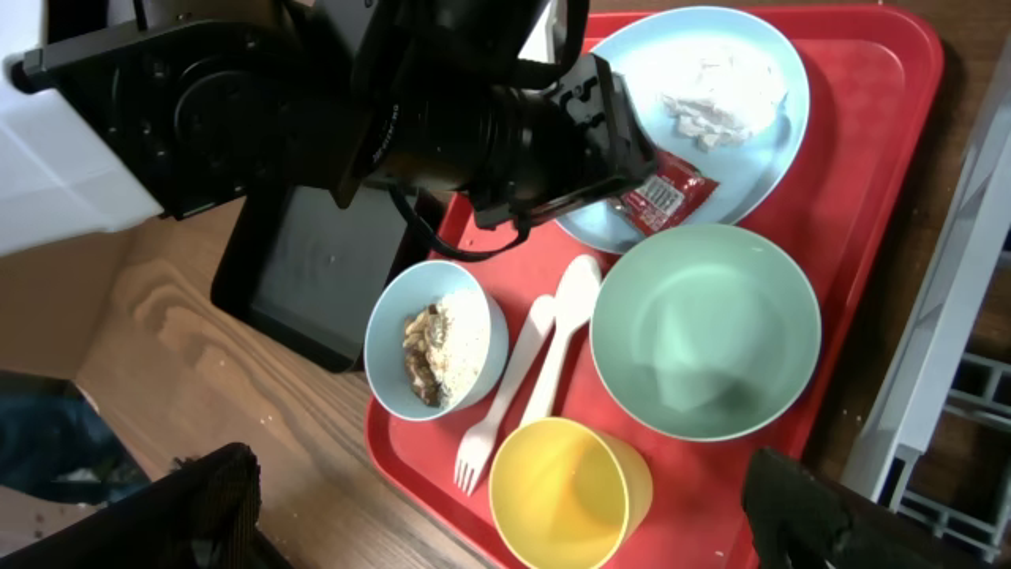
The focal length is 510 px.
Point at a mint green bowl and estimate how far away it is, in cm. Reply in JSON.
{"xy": [706, 318], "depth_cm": 31.7}
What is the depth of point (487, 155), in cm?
22.8
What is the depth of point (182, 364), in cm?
64.2
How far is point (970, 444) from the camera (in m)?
0.24
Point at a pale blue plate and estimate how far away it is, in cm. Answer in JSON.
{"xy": [749, 166], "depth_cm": 32.8}
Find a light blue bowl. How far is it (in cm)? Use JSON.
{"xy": [433, 278], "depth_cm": 40.5}
